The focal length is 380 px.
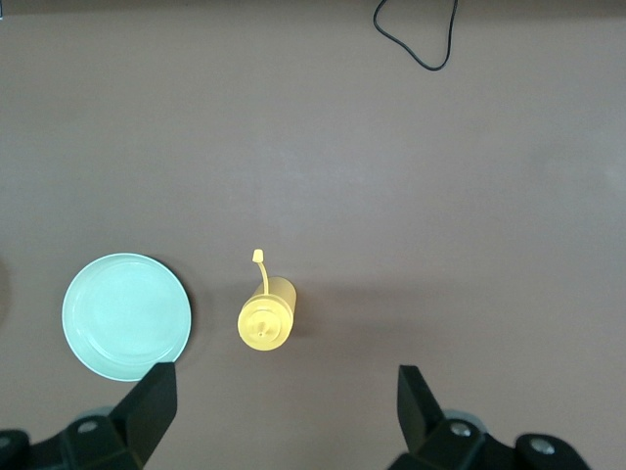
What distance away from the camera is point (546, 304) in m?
0.60

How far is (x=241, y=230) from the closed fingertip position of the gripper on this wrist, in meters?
0.45

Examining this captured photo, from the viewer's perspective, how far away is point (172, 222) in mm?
594

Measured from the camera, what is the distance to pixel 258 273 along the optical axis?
596mm

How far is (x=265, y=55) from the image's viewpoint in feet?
1.92

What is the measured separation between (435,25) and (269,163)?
33.4 cm

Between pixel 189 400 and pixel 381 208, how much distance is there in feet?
1.43

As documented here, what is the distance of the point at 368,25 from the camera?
0.58 metres

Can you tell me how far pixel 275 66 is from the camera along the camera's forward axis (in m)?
0.58

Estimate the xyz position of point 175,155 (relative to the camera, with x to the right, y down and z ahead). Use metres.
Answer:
(-0.219, -0.127, 0.590)

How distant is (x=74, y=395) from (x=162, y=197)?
0.35 metres

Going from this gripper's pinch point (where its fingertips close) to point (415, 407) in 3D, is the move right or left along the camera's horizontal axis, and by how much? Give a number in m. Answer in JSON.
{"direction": "right", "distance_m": 0.043}

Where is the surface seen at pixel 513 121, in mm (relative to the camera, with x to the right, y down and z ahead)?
(308, -179, 586)

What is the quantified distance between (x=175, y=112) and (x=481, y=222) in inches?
20.03

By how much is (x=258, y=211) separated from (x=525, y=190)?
1.377 feet

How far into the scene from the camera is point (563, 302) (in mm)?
596

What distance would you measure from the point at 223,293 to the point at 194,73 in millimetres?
345

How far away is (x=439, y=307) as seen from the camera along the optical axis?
596 millimetres

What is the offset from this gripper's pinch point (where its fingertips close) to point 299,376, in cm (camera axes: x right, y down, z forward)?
(-1.4, 16.3, 43.8)

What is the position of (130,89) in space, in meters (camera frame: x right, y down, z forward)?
(-0.289, -0.230, 0.586)

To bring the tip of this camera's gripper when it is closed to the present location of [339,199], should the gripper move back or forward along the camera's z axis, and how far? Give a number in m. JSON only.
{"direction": "forward", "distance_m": 0.427}

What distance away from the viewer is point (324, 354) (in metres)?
0.60
